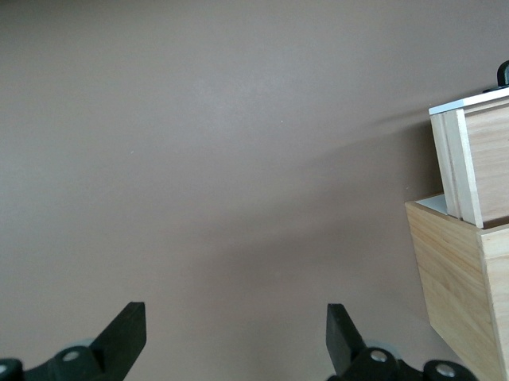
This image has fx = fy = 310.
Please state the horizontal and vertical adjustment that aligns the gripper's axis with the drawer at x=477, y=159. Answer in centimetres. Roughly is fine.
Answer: To line the gripper up with the drawer at x=477, y=159 in its own frame, it should move 31cm to the right and 9cm up.
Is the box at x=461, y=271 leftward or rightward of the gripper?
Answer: To center on the box at x=461, y=271, the arm must translate right.
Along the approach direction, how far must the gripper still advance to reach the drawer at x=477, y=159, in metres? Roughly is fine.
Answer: In the gripper's forward direction, the gap from the tips to the drawer at x=477, y=159 measures 0.25m.
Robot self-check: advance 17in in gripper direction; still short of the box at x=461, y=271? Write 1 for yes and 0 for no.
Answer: 0
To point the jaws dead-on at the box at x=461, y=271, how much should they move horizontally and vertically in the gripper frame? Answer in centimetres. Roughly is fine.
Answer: To center the box at x=461, y=271 on the tool axis, the gripper moves 30cm to the right and 7cm down.
